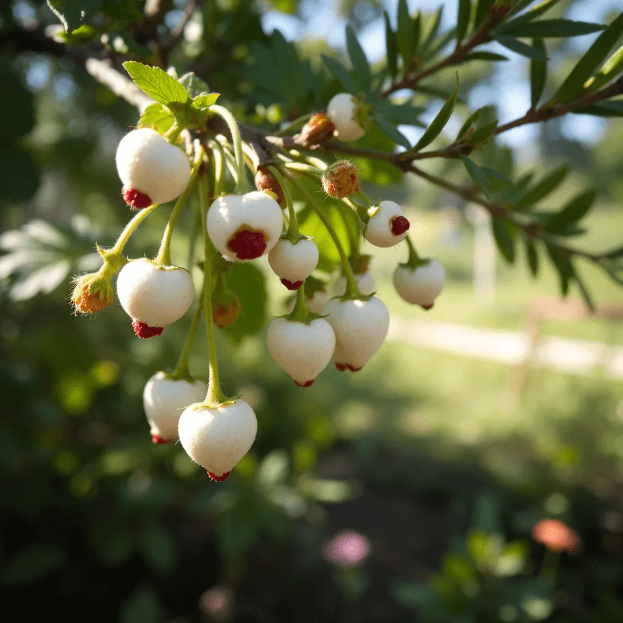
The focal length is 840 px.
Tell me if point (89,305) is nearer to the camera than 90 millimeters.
no
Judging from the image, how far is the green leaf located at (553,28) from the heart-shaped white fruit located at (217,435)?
118 millimeters
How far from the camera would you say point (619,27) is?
187 millimeters
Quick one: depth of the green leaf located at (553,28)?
190 millimeters
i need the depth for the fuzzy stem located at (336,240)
178 millimeters
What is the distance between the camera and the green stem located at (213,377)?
169 millimeters
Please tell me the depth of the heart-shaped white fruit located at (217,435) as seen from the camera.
162 millimeters
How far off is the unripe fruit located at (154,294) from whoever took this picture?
159 millimeters
